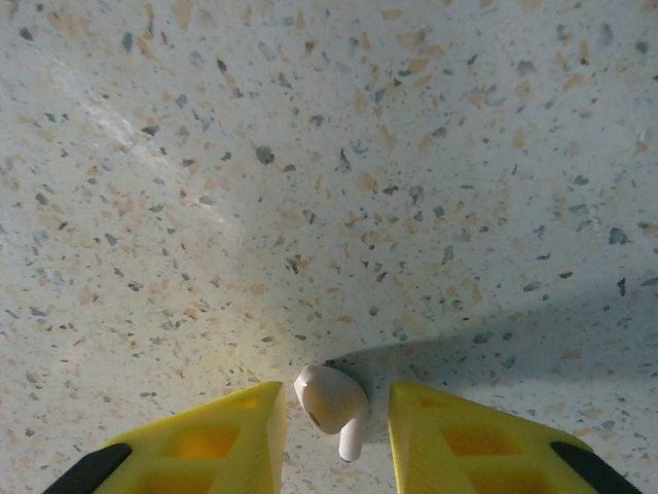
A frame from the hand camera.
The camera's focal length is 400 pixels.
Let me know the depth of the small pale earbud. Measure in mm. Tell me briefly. 93 mm.
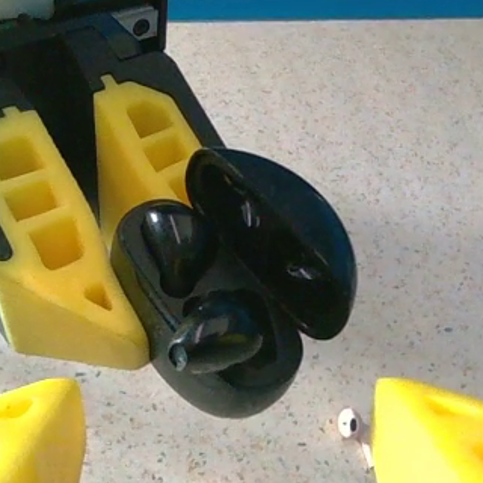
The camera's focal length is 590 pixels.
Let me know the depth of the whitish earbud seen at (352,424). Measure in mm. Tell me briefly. 316 mm.
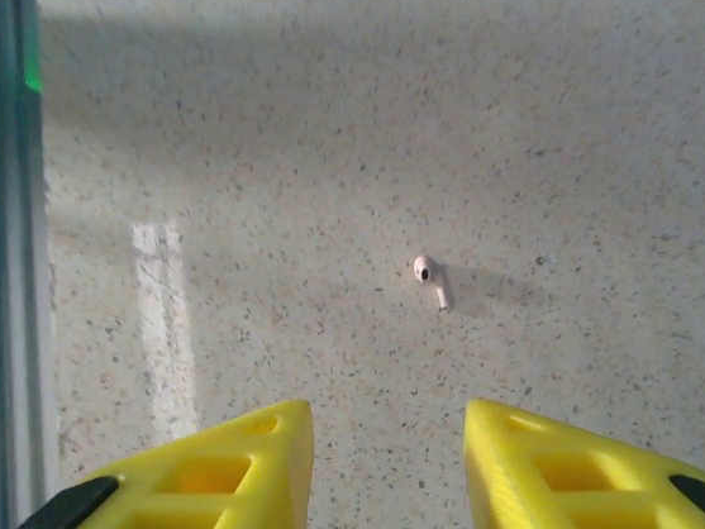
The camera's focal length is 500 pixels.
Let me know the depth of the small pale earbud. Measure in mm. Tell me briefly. 268 mm.
